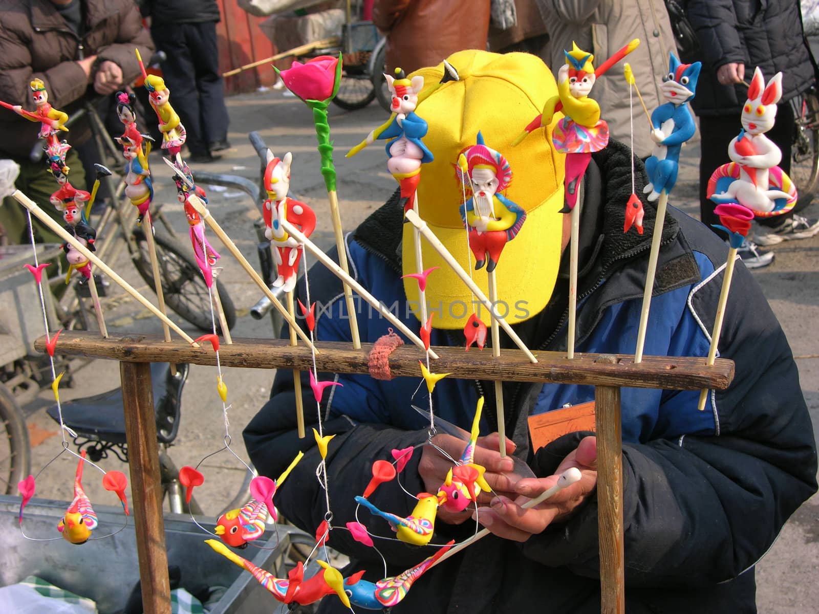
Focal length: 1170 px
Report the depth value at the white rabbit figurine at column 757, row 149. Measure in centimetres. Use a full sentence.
The estimated depth of the white rabbit figurine at column 757, row 149 from the camera is 90.0 cm.

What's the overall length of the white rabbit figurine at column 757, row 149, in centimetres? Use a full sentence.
The true length of the white rabbit figurine at column 757, row 149, not its pixel size, is 10.6 cm.

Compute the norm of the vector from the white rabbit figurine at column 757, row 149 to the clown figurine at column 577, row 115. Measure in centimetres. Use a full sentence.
The segment joining the white rabbit figurine at column 757, row 149 and the clown figurine at column 577, row 115 has a length of 14.0 cm.

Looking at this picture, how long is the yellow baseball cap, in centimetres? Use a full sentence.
The overall length of the yellow baseball cap works out to 27.2 cm.

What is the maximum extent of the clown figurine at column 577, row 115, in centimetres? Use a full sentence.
From one end to the other, the clown figurine at column 577, row 115 is roughly 12.9 cm.

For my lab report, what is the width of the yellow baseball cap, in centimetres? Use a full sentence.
To fit around the yellow baseball cap, the fingers should spread 14.4 cm.

